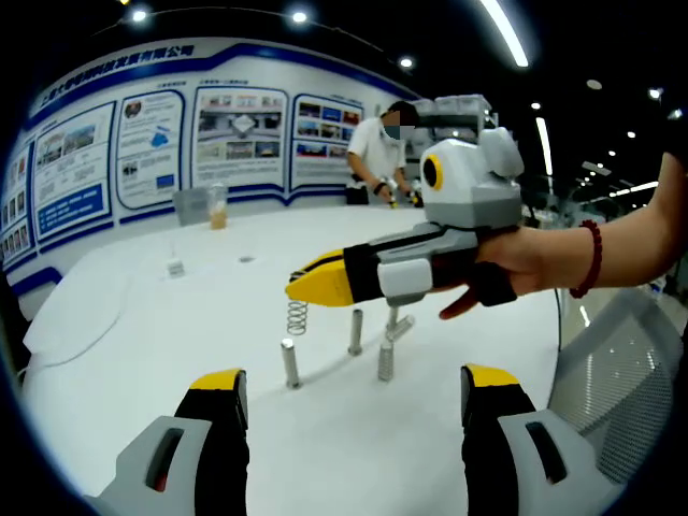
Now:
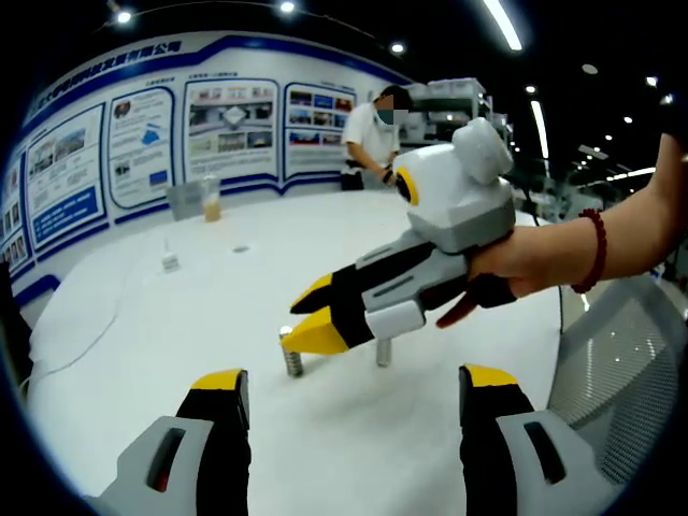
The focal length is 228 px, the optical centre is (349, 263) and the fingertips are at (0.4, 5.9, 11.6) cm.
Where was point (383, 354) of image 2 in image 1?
[385, 368]
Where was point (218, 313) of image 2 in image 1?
[222, 321]
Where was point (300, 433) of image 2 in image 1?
[299, 440]
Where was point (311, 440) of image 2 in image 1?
[309, 446]
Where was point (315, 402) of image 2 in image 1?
[315, 410]
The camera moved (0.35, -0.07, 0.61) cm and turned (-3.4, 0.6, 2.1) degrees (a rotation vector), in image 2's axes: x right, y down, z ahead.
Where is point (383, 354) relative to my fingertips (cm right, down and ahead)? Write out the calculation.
Match in image 1: (385, 368)
Lens distortion: small
With the camera's turn undone = (385, 368) rotated by (3.4, -0.6, -2.1) degrees = (385, 351)
Parallax in y = 351 - 354 = -3 px, too small to triangulate
Depth by eye ~ 22.1 cm
Right of the camera ~ 3.6 cm
Down from the camera ~ 9.4 cm
From the fingertips = (right, down, depth) - fingertips = (3.6, 9.4, 22.1) - (0.4, 5.9, 11.6) = (3.2, 3.5, 10.5) cm
Between the fingers? no
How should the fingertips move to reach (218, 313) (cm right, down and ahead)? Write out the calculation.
Match in image 1: (222, 321)
Lens distortion: too large to triangulate
Depth by eye ~ 27.9 cm
Right of the camera ~ -18.4 cm
Down from the camera ~ 7.1 cm
From the fingertips = (right, down, depth) - fingertips = (-18.4, 7.1, 27.9) - (0.4, 5.9, 11.6) = (-18.8, 1.2, 16.3) cm
Between the fingers? no
